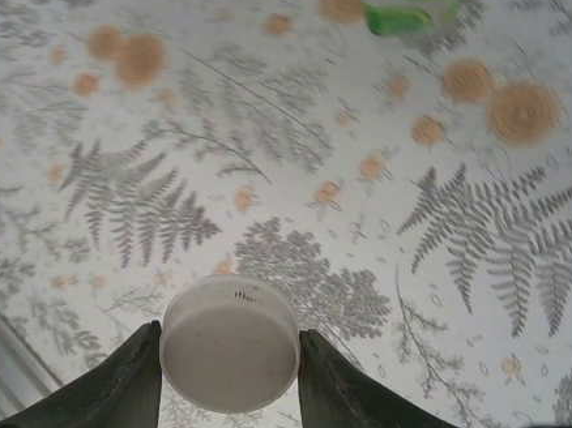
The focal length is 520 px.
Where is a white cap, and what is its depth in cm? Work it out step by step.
Location: (227, 354)
Edges: (229, 274), (229, 412)
Span in the image = 412 - 274 = 138 px
Physical span ≈ 4.0 cm
Distance from the camera = focal length · physical span / span in the image = 520 · 4.0 / 138 = 15.1 cm
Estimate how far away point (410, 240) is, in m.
0.34
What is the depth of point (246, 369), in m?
0.14
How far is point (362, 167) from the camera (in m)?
0.36
